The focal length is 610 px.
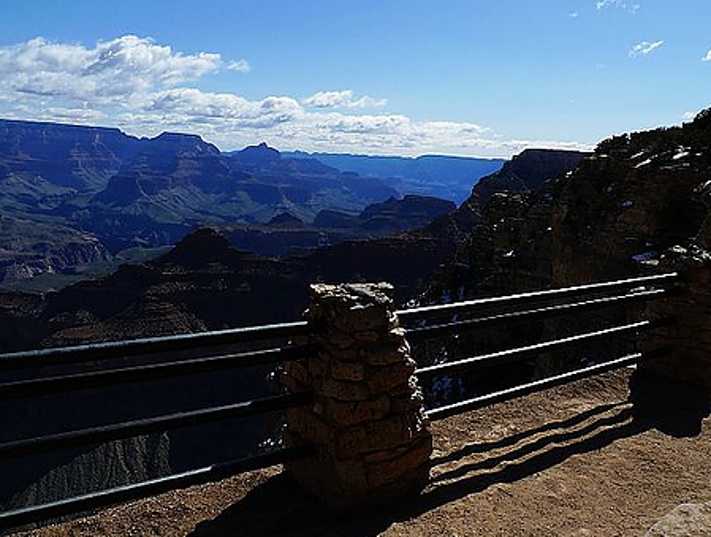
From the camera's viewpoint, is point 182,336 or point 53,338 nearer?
point 182,336

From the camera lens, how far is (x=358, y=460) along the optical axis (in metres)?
4.11

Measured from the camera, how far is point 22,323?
80.3 meters

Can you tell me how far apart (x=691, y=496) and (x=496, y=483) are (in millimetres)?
1383

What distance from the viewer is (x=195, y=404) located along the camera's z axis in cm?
6698

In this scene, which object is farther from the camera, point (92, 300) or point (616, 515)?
point (92, 300)

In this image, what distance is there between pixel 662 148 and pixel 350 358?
35.9 meters

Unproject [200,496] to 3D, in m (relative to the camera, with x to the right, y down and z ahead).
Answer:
(-1.09, 1.61, 4.45)

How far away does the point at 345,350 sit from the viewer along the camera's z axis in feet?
13.4

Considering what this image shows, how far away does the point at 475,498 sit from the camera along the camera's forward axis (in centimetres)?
431

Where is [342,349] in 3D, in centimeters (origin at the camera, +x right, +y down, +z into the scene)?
(-8, 53, 410)

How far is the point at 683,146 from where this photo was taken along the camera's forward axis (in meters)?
33.3

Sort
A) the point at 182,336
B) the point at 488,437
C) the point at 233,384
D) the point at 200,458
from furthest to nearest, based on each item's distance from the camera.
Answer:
the point at 233,384
the point at 200,458
the point at 488,437
the point at 182,336

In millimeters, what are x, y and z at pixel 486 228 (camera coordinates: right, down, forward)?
(10012, -3027, 45886)

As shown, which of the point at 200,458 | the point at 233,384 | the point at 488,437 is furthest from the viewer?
the point at 233,384

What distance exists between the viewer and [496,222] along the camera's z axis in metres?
44.7

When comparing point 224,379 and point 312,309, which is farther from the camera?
point 224,379

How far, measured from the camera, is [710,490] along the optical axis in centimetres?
444

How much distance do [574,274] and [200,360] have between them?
27.4m

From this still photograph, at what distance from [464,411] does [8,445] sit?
3.40 m

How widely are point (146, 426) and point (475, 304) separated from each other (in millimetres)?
2594

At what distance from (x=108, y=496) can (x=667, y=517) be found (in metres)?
3.50

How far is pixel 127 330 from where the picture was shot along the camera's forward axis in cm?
7051
